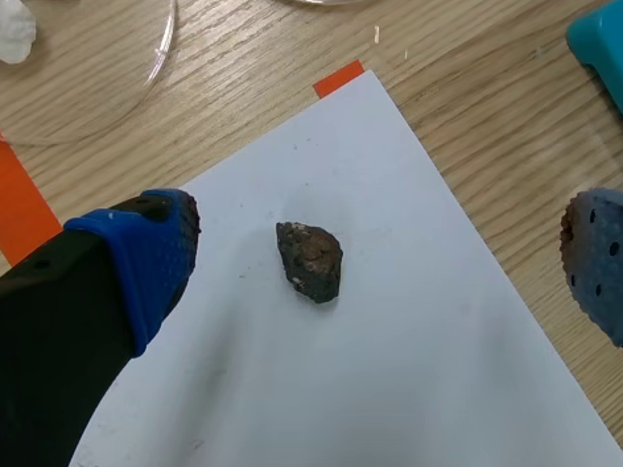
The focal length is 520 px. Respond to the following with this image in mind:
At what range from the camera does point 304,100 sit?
182mm

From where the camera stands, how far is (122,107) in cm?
17.7

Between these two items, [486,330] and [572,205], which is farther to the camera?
[486,330]

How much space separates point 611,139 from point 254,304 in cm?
14.6

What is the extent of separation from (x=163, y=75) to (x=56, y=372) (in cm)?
12.5

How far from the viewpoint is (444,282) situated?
18.2cm

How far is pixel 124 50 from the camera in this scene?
17.8 cm

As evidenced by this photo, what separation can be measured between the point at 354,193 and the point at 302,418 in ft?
0.259

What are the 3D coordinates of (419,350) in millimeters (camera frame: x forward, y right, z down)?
(181, 38, 41)

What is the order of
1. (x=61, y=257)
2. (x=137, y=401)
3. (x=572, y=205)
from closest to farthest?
(x=61, y=257)
(x=572, y=205)
(x=137, y=401)

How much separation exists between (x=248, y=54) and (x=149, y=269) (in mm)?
109

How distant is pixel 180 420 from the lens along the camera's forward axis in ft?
0.572

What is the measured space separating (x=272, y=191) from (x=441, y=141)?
6.3cm

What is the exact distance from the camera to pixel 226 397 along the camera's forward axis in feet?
0.576

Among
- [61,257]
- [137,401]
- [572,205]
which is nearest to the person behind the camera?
[61,257]

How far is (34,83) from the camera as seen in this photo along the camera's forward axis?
17.5 centimetres

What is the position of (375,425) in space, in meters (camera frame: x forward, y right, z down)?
(0.179, 0.022, 0.066)

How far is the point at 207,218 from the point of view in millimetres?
178

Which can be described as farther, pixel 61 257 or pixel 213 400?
pixel 213 400

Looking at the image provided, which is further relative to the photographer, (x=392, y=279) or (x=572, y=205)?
(x=392, y=279)

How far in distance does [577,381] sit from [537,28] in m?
0.132

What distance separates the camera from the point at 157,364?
0.175 m

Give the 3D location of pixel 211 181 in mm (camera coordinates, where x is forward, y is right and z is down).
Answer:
(178, -34, -18)
